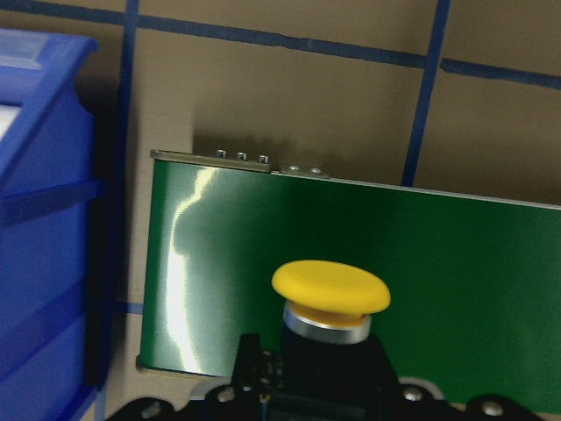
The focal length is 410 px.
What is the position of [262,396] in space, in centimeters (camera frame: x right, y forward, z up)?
(-0.8, 12.6, -5.7)

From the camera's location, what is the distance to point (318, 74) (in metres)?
0.332

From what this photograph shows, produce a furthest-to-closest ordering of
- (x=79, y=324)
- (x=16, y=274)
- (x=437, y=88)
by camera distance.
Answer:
1. (x=79, y=324)
2. (x=437, y=88)
3. (x=16, y=274)

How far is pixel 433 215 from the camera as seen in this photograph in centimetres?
28.4

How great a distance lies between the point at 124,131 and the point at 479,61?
0.296 m

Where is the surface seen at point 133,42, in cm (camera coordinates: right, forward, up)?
(-12.3, 32.7, 13.5)

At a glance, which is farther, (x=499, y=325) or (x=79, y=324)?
(x=79, y=324)

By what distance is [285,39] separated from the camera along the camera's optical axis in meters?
0.327

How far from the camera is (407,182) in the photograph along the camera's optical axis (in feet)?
1.149

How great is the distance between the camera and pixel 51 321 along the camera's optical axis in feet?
1.029

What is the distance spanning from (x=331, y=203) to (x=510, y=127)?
177 mm

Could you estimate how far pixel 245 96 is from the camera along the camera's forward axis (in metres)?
0.336

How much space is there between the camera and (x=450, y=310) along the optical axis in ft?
0.954

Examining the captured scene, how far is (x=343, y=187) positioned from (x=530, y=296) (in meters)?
0.155

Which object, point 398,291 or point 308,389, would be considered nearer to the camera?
point 308,389

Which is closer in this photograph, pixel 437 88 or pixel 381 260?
pixel 381 260

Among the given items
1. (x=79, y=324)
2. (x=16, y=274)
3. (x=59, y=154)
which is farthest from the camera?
(x=79, y=324)

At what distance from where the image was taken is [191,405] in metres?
0.111

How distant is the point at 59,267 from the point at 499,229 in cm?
32.7

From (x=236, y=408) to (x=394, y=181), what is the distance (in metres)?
0.273

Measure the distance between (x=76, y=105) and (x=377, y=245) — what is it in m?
0.243

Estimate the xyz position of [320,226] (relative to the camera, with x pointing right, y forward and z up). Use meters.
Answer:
(0.023, 0.286, -0.011)

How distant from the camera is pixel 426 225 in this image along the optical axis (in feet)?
0.932
